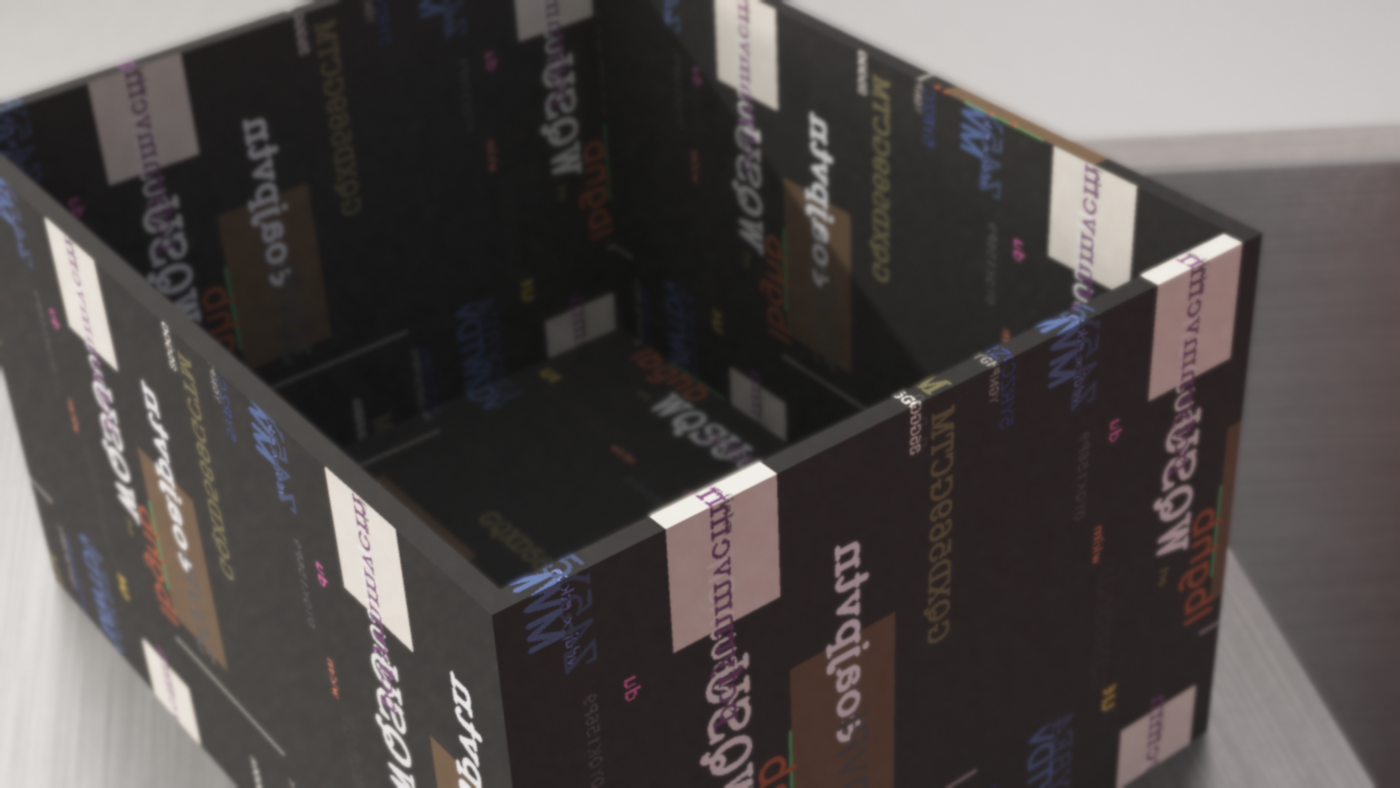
[request] distance from the spot at pixel <1135, 628> to the spot at pixel <930, 786> (inches)? Answer in JSON.
[reply] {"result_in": 1.3}
[request] distance from the spot at pixel <1237, 544> to the spot at pixel <410, 533> (inches)? Answer in JSON.
[reply] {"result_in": 11.5}
[request] distance from the spot at pixel <1354, 8> to the spot at pixel <596, 285> (inches)? Answer in JSON.
[reply] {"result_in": 126.3}
[request] Estimate the camera's range to the spot at pixel <410, 533>. I need it in inches. Answer in JSON.
[reply] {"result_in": 8.4}
[request] The spot at pixel <453, 523>: less than 30in from camera? Answer in JSON.
[reply] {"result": true}
[request] How far does the camera sit from the spot at pixel <1237, 544> (inches)? Answer in JSON.
[reply] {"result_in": 18.5}
[request] How far from the camera would you say the spot at pixel <1135, 628> is (inches)? Answer in JSON.
[reply] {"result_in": 10.7}
